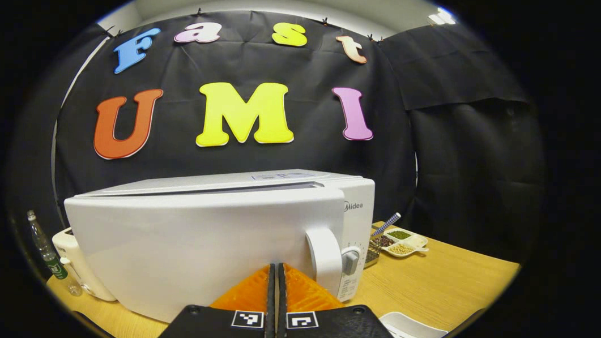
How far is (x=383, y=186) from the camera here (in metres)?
0.861

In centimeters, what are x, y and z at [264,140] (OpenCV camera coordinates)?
(-12.8, -12.1, 64.2)

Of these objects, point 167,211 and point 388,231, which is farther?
point 388,231

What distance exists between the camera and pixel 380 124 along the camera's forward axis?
87.4 centimetres

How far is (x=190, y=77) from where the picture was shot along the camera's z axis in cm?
52.8

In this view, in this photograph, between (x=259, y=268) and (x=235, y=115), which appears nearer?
(x=259, y=268)

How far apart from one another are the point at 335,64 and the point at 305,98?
0.336 m

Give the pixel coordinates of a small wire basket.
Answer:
(373, 251)

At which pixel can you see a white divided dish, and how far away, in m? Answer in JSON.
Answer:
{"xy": [403, 247], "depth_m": 0.410}

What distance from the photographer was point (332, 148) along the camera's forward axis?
2.444ft

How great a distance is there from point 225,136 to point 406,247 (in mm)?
707

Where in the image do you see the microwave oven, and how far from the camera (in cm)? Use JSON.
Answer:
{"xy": [218, 243], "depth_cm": 12.7}

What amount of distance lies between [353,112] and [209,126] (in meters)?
0.626

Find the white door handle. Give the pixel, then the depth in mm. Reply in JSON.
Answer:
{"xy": [324, 258], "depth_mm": 130}

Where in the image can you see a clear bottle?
[45, 247]

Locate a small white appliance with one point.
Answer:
(76, 264)

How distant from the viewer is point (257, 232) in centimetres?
13.6

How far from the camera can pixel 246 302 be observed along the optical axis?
0.074m

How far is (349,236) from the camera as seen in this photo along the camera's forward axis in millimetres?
198

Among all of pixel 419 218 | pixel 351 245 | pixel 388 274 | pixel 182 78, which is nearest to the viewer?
pixel 351 245

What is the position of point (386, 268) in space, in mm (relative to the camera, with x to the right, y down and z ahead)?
(215, 259, 335)

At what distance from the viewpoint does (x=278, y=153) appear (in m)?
0.660

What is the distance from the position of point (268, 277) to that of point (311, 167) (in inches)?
23.93
